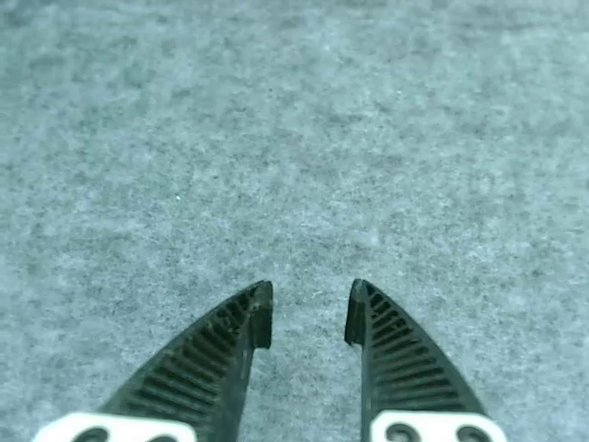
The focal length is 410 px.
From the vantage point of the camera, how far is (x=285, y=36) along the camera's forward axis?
164 millimetres

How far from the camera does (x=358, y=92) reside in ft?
0.524

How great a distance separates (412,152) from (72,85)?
0.435ft

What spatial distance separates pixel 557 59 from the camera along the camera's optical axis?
0.532 feet

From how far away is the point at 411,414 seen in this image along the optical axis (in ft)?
0.255

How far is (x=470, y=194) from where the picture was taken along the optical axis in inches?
6.03

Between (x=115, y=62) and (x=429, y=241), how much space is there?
5.42 inches

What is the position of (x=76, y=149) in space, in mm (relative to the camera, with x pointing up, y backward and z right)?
(27, -156, -85)

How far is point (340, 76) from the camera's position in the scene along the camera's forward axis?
161mm

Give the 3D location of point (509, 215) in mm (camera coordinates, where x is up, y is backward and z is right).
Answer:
(2, -152, 74)

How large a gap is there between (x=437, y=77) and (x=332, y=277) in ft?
0.286

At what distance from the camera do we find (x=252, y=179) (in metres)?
0.154

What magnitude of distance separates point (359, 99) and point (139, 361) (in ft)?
0.406

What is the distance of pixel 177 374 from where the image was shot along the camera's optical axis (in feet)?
0.290

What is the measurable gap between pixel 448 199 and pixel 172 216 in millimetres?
101

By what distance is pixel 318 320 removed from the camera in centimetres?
14.5

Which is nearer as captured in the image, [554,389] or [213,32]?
[554,389]

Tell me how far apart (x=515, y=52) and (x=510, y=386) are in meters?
0.125

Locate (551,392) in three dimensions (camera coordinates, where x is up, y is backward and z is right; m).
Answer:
(-0.058, -0.141, 0.084)

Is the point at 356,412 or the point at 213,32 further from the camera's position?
the point at 213,32
